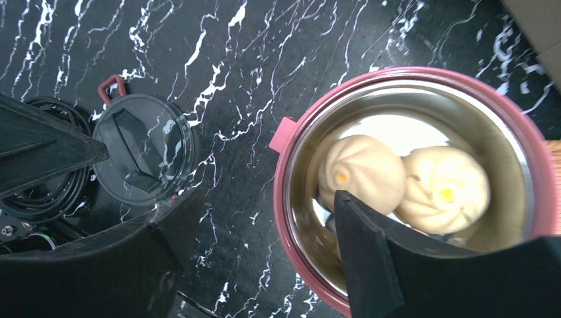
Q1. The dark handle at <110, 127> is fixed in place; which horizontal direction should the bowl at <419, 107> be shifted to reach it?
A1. Left.

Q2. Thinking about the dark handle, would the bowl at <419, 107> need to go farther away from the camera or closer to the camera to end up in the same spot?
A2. Farther.

